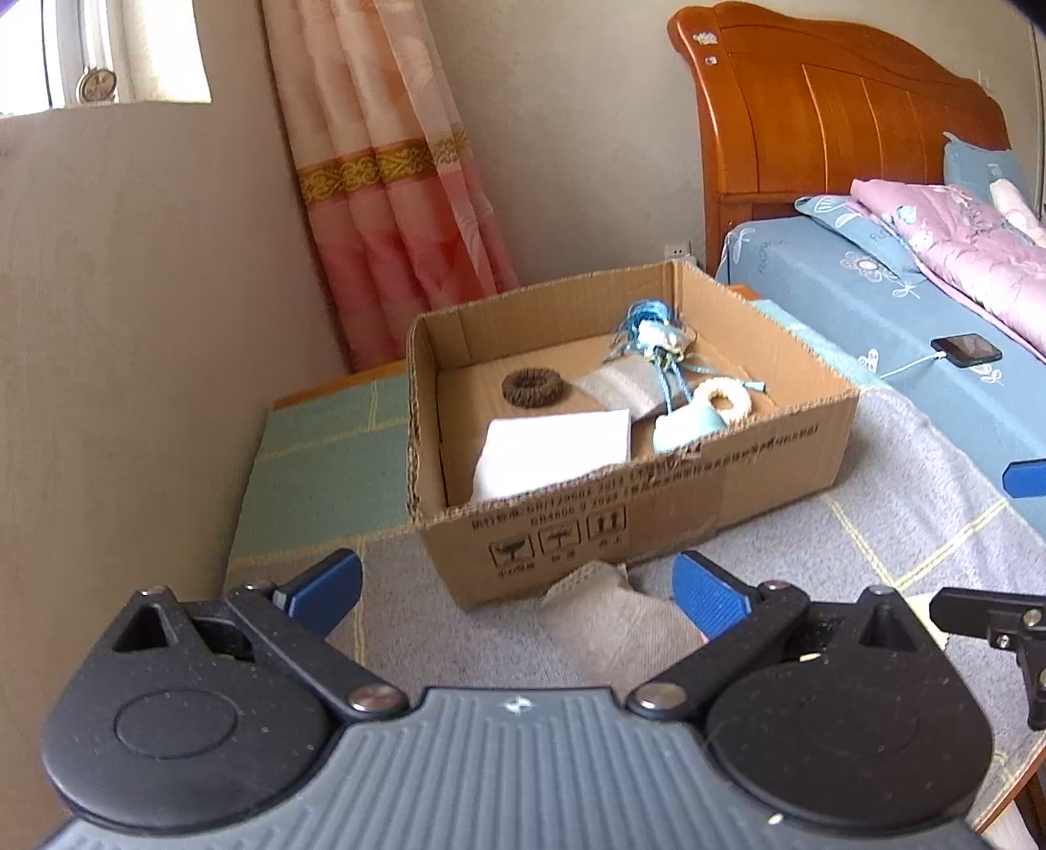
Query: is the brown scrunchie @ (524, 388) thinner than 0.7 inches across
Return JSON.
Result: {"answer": false}
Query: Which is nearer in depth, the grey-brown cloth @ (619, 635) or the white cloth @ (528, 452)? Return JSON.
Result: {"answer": "grey-brown cloth"}
